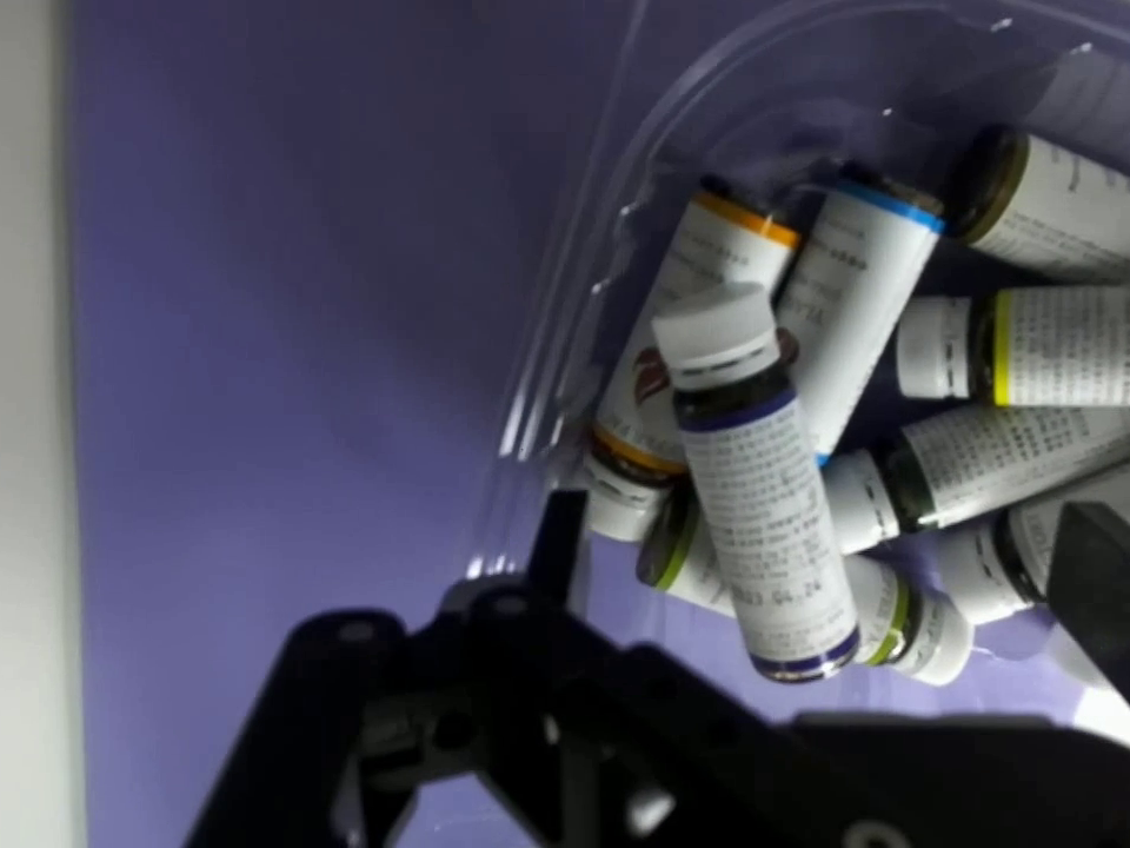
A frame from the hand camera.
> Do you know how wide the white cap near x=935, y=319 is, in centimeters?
Something like 1.4 cm.
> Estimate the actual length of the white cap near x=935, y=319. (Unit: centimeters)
close to 2.1 cm
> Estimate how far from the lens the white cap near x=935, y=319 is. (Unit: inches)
6.9 in, roughly.
